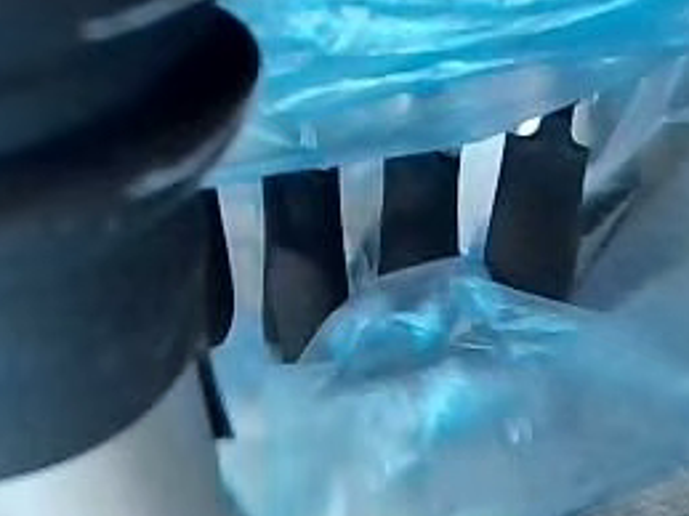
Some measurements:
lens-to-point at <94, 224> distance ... 2.8 inches
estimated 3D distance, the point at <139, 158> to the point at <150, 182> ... 0.1 inches
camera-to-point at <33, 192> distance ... 2.6 inches
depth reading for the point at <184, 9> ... 2.5 inches
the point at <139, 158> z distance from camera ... 2.7 inches
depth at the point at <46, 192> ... 2.6 inches
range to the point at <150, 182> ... 2.7 inches
